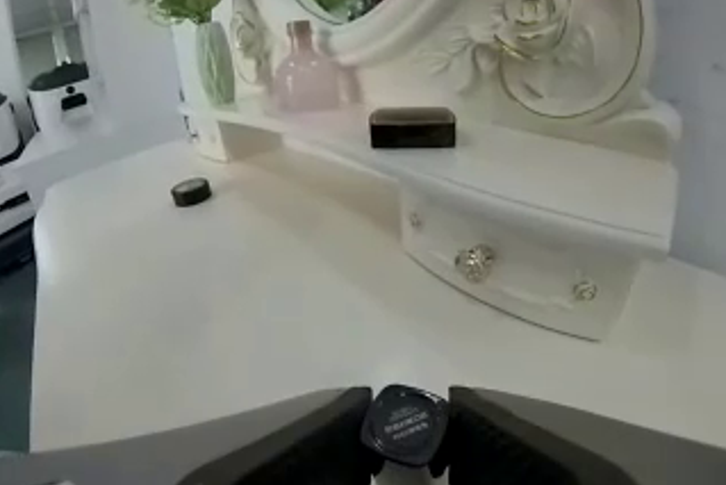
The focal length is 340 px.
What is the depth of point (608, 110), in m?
0.237
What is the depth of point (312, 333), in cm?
21.9
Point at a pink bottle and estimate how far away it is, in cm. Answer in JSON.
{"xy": [303, 74], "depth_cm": 38.2}
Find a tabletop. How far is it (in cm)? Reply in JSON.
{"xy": [231, 306], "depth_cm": 24.0}
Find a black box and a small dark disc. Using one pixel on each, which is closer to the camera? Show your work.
Black box: pixel (415, 126), depth ≈ 24.8 cm
Small dark disc: pixel (190, 190), depth ≈ 38.5 cm
Comparison: 24.8 < 38.5
Closer: black box
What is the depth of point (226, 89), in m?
0.487
